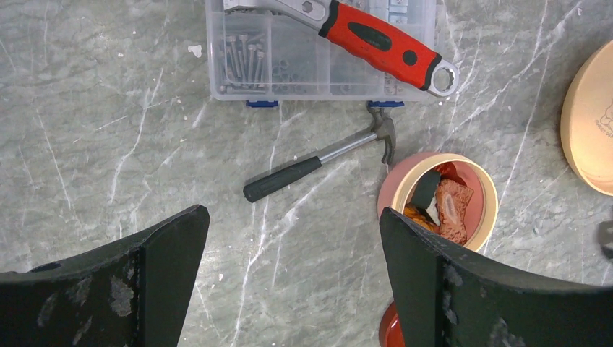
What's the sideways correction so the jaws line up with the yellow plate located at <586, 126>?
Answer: To line the gripper up with the yellow plate located at <586, 126>, it needs to move 356 millimeters to the right.
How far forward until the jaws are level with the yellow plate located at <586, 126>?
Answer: Counting only the direction the gripper points, the yellow plate located at <586, 126> is ahead of the jaw tips by 215 millimeters.
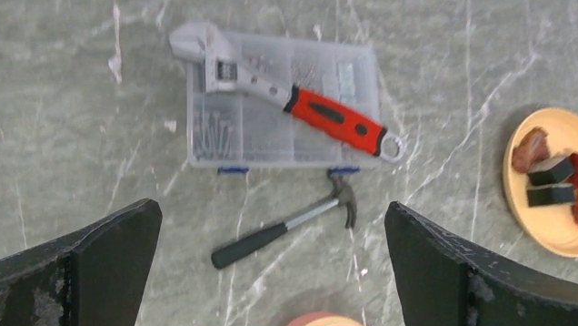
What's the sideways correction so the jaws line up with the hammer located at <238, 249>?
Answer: To line the gripper up with the hammer located at <238, 249>, it needs to move 42 millimeters to the left.
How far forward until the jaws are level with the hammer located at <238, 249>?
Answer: Counting only the direction the gripper points, the hammer located at <238, 249> is ahead of the jaw tips by 95 millimeters.
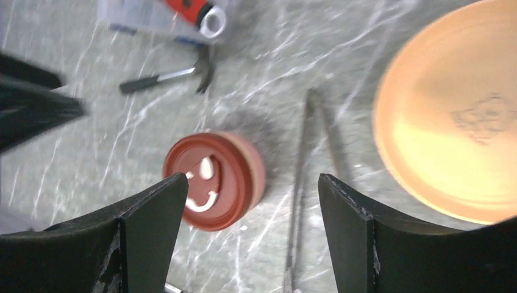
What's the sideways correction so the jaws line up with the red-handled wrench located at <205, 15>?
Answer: To line the gripper up with the red-handled wrench located at <205, 15>, it needs to move 59 millimeters to the left.
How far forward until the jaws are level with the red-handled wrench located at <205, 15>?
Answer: Counting only the direction the gripper points, the red-handled wrench located at <205, 15> is ahead of the jaw tips by 218 millimeters.
